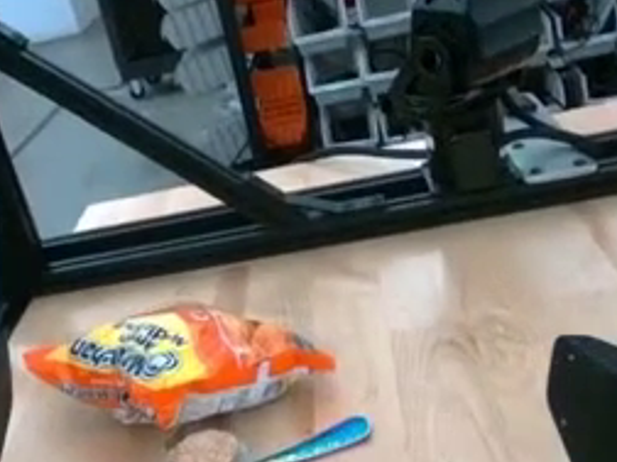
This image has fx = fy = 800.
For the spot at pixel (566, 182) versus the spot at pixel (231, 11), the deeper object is the spot at pixel (231, 11).
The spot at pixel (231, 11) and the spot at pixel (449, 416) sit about 91 inches from each other.
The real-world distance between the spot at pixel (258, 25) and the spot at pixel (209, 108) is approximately 16 inches.
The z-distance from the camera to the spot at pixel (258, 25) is 102 inches.
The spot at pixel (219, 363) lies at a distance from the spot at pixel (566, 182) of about 12 inches.
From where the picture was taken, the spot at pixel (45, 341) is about 22 inches away.
